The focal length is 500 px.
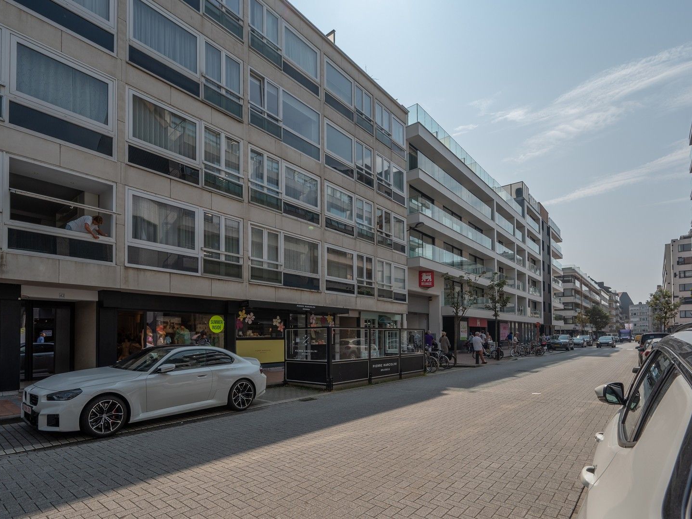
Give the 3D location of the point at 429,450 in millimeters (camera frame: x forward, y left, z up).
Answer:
(6816, -1142, -2615)

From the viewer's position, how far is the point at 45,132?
12056 millimetres

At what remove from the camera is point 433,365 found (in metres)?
20.7

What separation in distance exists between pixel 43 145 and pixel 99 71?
2788mm

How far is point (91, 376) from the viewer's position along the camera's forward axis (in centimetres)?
834

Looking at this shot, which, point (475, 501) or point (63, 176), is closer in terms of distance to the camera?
point (475, 501)

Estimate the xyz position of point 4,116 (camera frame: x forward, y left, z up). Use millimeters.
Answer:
(11273, 7891, 3309)

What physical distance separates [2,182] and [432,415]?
10.8 metres

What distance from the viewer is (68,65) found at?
12.7 meters

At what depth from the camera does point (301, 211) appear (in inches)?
814

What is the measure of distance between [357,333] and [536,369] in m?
10.9

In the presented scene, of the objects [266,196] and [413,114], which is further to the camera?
[413,114]

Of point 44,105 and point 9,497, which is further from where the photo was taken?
point 44,105

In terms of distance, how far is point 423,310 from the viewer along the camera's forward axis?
110ft

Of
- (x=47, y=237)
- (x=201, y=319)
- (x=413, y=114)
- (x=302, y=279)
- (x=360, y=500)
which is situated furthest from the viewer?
(x=413, y=114)

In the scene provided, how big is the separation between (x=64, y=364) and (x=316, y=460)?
10867 millimetres

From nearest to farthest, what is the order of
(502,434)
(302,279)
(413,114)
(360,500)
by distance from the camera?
(360,500) < (502,434) < (302,279) < (413,114)

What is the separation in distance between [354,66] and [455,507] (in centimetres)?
2423

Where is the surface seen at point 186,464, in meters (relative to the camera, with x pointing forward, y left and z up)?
(6.14, 1.99, -2.56)

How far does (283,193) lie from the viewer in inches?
775

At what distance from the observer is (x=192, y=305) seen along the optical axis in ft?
52.9

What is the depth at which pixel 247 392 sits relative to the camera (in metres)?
10.5

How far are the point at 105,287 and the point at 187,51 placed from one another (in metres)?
8.27
